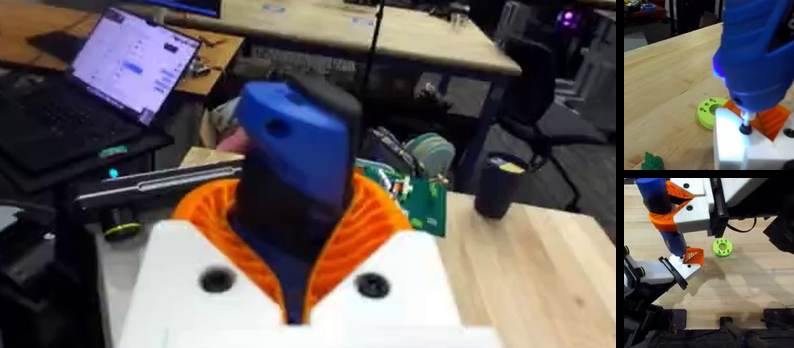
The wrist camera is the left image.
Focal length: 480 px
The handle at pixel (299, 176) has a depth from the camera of 5 inches.
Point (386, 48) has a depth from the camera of 76 inches.
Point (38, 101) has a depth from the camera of 38 inches.
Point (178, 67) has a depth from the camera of 38 inches.
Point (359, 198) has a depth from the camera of 5 inches.
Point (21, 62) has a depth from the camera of 51 inches.
